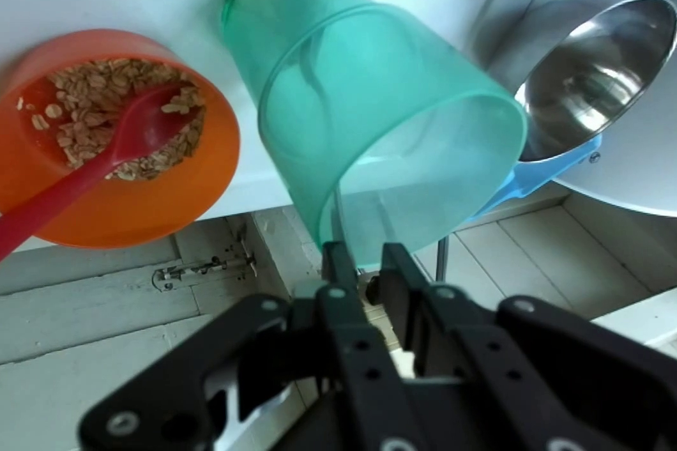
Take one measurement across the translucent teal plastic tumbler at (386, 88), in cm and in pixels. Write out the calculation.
Physical size ~ 7.7 cm
Edges: (265, 149), (459, 52)
Size in pixels = sqrt((459 - 265)**2 + (149 - 52)**2) = 217 px
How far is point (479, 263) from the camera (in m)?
0.65
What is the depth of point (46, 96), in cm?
23.1
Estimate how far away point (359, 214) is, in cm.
19.9
